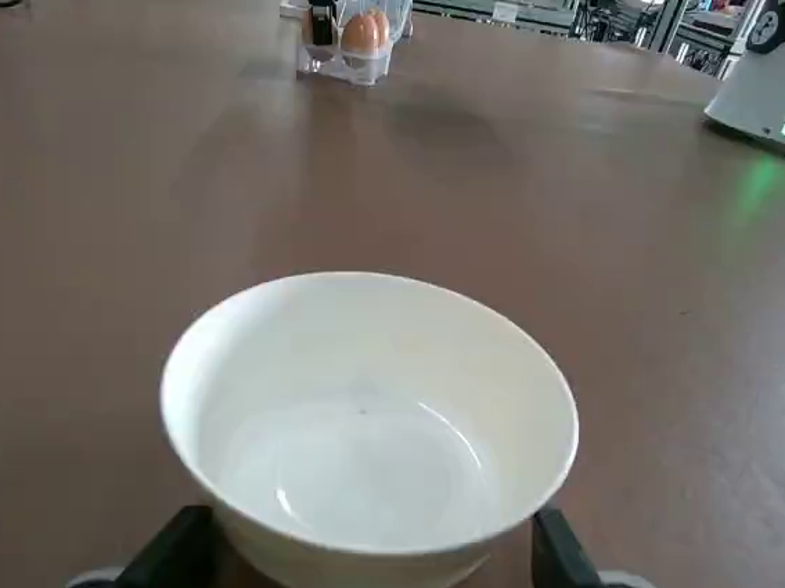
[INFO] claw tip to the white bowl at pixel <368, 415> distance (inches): 1.9
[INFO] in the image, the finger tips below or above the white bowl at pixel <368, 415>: below
